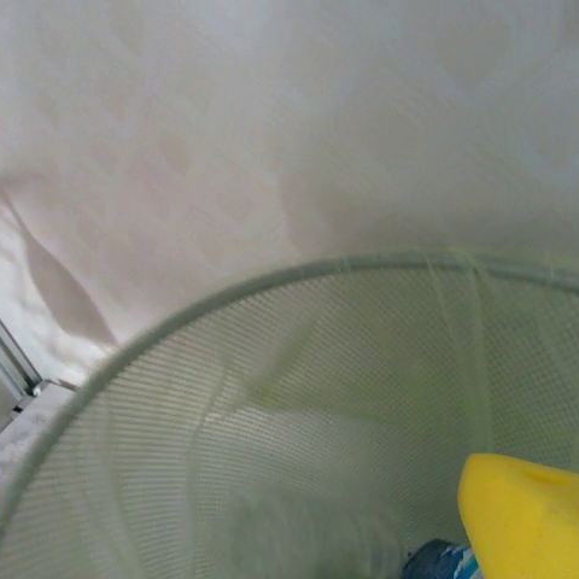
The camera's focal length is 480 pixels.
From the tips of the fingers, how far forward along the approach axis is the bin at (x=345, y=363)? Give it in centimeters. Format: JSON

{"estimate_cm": 15.2}

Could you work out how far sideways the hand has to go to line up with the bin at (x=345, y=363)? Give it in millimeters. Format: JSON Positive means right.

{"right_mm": 64}

